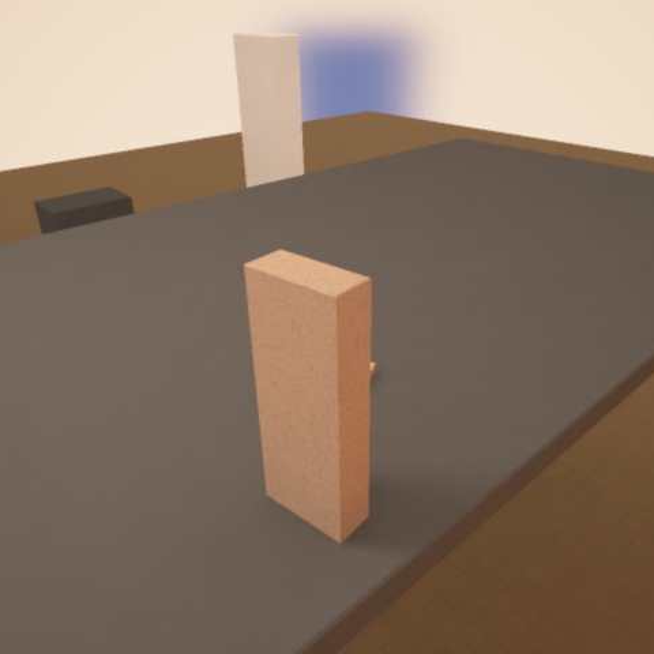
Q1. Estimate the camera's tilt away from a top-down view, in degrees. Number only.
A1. 61

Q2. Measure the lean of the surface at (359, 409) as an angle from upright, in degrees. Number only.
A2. 0

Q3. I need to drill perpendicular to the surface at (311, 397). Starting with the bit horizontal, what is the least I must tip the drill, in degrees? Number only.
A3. 0

